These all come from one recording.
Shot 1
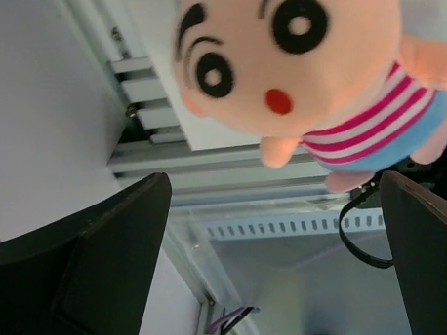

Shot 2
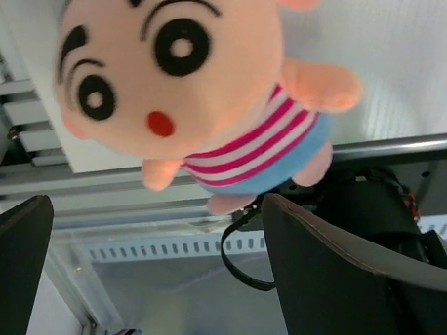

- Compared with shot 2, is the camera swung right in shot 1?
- no
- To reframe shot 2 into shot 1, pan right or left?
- left
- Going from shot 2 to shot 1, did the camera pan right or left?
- left
